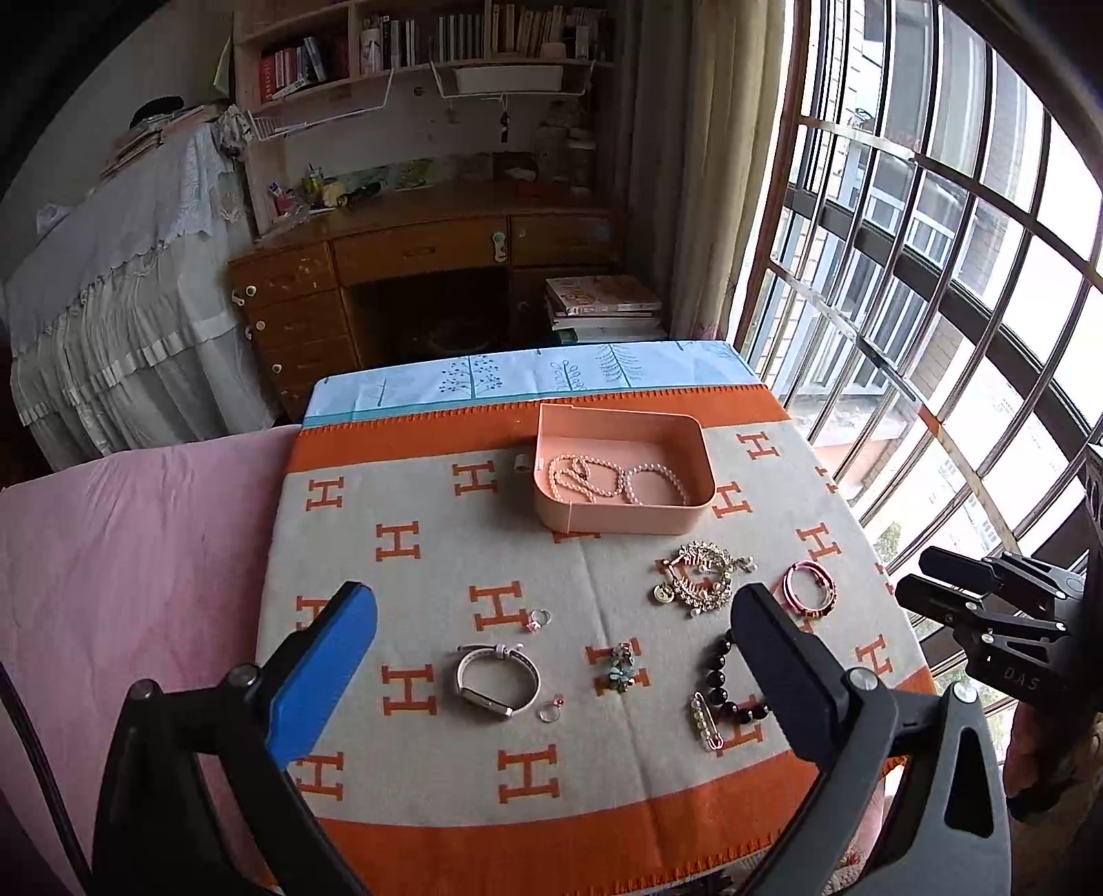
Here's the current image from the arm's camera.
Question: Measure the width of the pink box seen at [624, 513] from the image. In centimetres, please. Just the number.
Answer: 18.6

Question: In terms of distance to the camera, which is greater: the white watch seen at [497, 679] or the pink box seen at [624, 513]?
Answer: pink box

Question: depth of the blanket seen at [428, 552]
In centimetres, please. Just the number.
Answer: 38.3

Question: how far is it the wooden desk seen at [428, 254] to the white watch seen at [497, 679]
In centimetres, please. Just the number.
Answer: 106.1

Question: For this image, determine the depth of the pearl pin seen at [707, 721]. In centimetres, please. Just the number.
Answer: 28.0

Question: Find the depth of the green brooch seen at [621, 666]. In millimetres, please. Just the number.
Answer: 311

